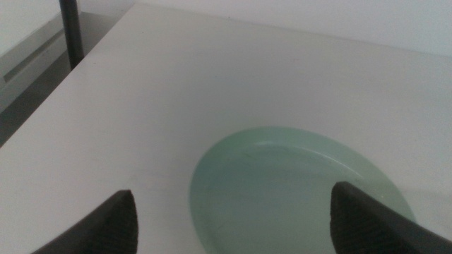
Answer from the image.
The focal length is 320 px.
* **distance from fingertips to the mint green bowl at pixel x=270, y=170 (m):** 0.188
